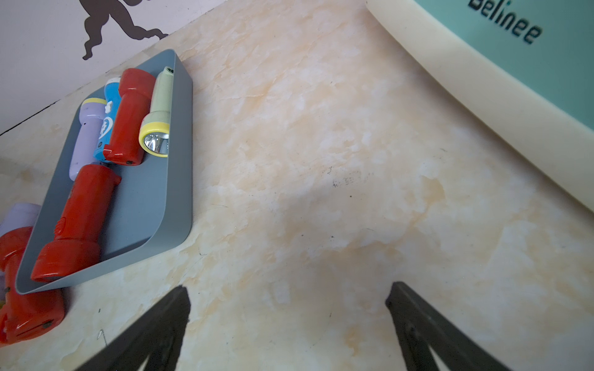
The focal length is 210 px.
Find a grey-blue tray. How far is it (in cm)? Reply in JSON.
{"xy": [147, 226], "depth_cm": 23.7}
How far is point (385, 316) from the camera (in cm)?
13.9
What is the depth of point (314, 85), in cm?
23.8
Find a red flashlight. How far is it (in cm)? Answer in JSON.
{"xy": [124, 152], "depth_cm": 25.8}
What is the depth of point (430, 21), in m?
0.153
